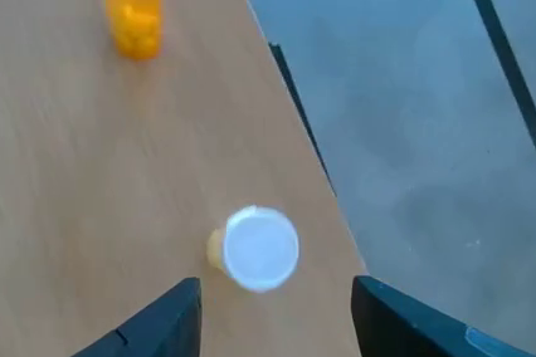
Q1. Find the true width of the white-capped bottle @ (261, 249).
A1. Approximately 2.8 centimetres

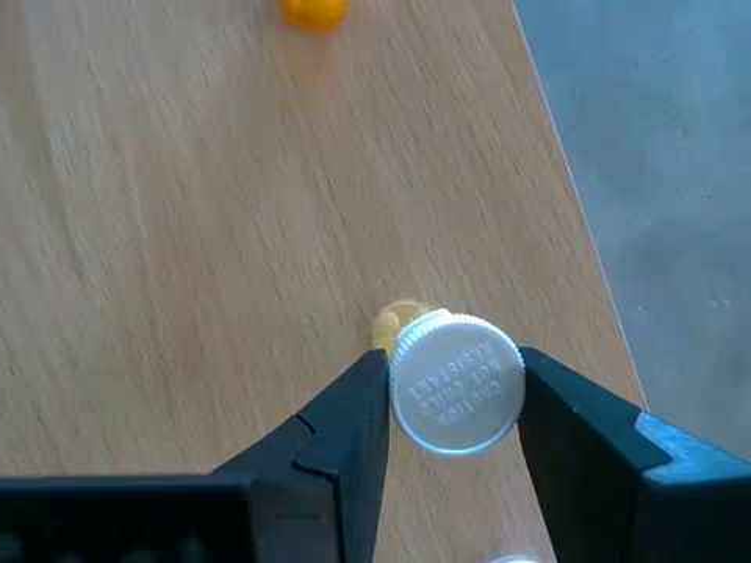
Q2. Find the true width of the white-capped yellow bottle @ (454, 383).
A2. Approximately 2.6 centimetres

